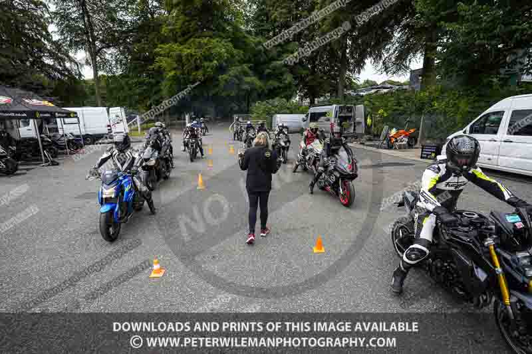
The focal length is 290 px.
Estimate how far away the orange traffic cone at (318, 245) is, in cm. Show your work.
Edges: (318, 236), (318, 253)
Actual span ≈ 25.5 cm
Span in pixels = 253 − 236 = 17 px
Depth = focal length × actual span / span in pixels = 290 × 25.5 / 17 = 435.0 cm
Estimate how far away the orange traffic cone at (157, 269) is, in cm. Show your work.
Edges: (156, 258), (156, 277)
Actual span ≈ 25.2 cm
Span in pixels = 277 − 258 = 19 px
Depth = focal length × actual span / span in pixels = 290 × 25.2 / 19 = 384.6 cm
